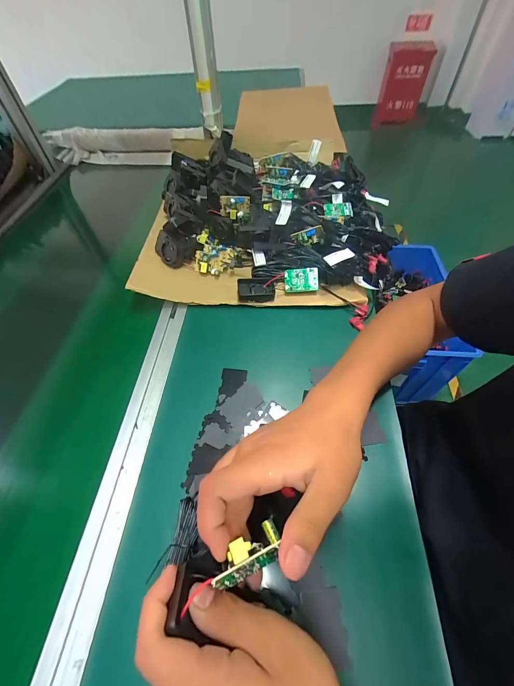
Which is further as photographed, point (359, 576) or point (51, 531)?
point (51, 531)

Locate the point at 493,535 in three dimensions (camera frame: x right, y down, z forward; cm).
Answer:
(23.5, 19.1, 29.1)

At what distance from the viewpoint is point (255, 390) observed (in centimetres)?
38.3

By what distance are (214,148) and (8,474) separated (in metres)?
1.115

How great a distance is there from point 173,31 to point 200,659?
944 millimetres

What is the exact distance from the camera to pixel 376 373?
30.0 cm

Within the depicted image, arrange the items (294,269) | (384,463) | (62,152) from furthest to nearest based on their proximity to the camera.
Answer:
(62,152)
(294,269)
(384,463)

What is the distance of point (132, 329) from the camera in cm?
106.8

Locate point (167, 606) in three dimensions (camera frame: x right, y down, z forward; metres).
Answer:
(-0.056, 0.166, 0.184)

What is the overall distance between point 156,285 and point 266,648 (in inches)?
16.96

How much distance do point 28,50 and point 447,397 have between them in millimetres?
1948

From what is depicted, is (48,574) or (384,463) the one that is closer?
(384,463)

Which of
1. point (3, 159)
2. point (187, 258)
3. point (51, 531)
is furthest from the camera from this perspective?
point (51, 531)

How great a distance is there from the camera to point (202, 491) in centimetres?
19.5

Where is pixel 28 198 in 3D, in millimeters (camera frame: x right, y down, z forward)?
(-547, -346, 701)

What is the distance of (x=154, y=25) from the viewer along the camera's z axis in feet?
2.095

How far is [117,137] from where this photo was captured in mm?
790

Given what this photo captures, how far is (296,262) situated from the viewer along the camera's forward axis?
0.482 m

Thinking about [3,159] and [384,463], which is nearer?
[384,463]

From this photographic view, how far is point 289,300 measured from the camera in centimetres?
46.7

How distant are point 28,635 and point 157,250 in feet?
3.431

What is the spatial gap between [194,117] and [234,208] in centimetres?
59.2

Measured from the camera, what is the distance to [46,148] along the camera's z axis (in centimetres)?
73.2
